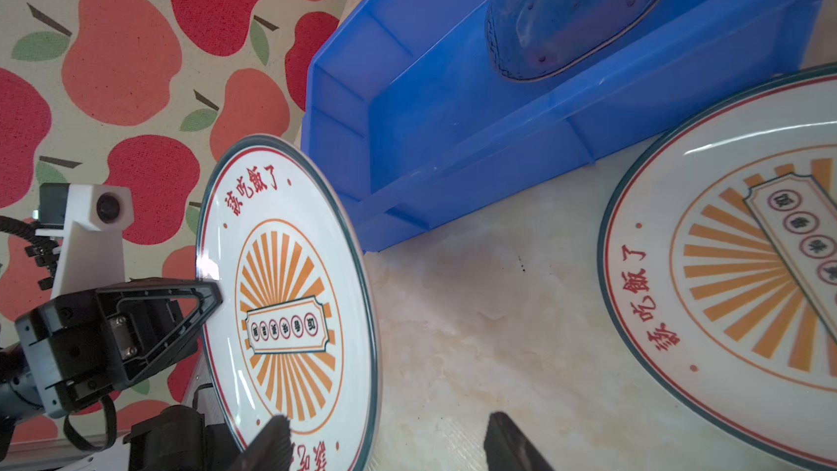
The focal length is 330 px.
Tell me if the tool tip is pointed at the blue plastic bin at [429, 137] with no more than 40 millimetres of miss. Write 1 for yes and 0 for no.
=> 0
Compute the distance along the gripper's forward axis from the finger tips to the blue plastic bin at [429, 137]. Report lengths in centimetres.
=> 31.5 centimetres
